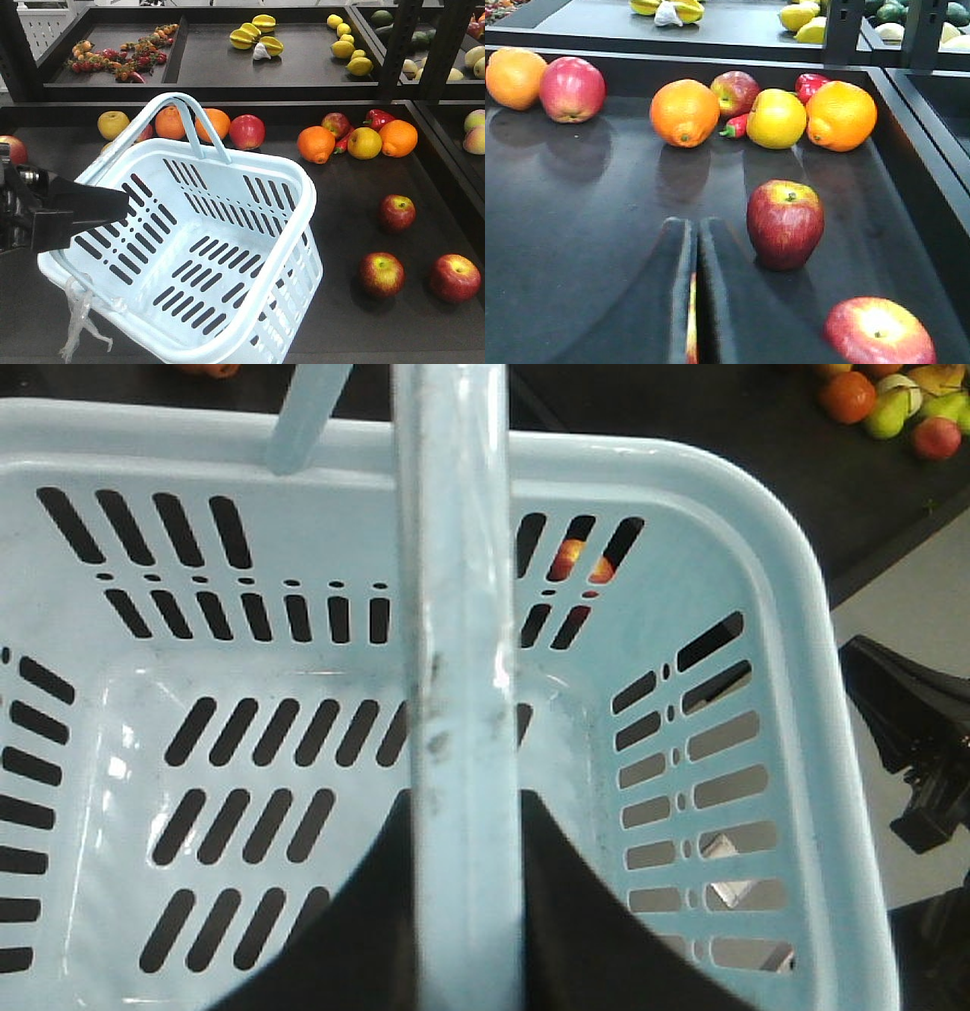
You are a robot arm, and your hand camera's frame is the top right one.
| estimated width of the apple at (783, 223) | 7.1 cm |
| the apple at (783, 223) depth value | 49.3 cm |
